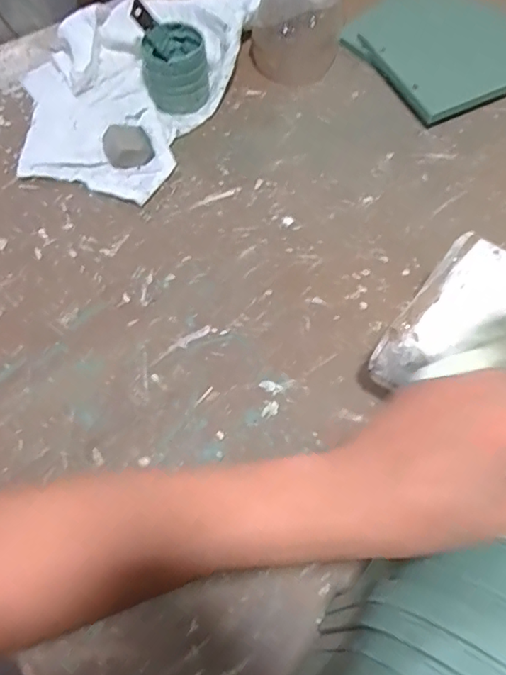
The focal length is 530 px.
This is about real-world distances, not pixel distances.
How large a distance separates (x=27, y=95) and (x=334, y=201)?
0.366m

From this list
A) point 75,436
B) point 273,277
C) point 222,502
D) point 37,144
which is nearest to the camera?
point 222,502

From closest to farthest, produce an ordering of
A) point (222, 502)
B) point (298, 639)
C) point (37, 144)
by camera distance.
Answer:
1. point (222, 502)
2. point (298, 639)
3. point (37, 144)

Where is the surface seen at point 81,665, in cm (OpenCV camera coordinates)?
(-11.6, 22.3, 35.7)

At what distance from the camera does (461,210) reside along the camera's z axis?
0.522 meters

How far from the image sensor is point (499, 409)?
0.729 feet

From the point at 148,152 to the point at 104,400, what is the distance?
10.18 inches

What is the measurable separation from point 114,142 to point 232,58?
15.7 centimetres

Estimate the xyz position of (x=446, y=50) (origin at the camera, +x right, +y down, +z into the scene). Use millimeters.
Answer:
(221, -327, 600)

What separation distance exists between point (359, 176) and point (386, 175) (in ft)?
0.091

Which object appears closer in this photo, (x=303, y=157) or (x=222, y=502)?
(x=222, y=502)

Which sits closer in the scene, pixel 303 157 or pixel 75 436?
pixel 75 436

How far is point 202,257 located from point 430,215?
0.748ft

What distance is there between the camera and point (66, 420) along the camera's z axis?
432 mm

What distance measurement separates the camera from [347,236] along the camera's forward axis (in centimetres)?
50.5

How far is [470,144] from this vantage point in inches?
21.84

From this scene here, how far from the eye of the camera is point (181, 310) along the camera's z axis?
0.475 meters

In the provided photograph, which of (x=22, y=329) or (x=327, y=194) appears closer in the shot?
(x=22, y=329)

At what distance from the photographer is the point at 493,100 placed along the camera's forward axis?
0.574 metres

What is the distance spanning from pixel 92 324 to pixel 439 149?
393 millimetres

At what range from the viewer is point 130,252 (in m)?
0.500

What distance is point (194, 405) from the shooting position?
1.429ft

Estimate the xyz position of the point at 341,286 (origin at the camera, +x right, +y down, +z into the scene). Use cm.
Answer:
(8.2, -4.7, 48.4)
